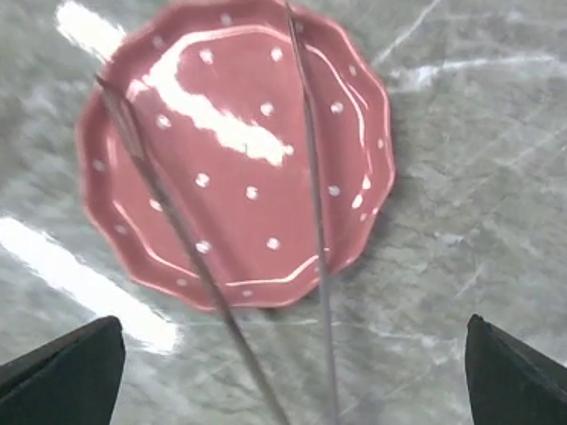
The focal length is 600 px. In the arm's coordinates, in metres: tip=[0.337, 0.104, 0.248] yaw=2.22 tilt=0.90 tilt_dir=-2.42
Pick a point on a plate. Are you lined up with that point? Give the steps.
Plate: at (206, 75)
Where the gripper would land if it went straight down: (344, 297)
Error right in the image ≈ -0.086 m
Error up in the image ≈ 0.140 m
Image right, in the arm's axes = (cos(yaw), sin(yaw)) = (cos(2.22), sin(2.22)) = (-0.605, 0.797)
Image up, in the arm's axes = (-sin(yaw), cos(yaw)) = (-0.797, -0.605)
Move = error right · image right + error up · image up = -0.086 · (-0.605, 0.797) + 0.140 · (-0.797, -0.605) = (-0.060, -0.153) m
Target = tip + move = (0.337, 0.104) + (-0.060, -0.153) = (0.277, -0.049) m
Distance to move = √((-0.060)² + (-0.153)²) = 0.164 m
Lined up (within 0.02 m)? 0.164 ≥ 0.02, so no
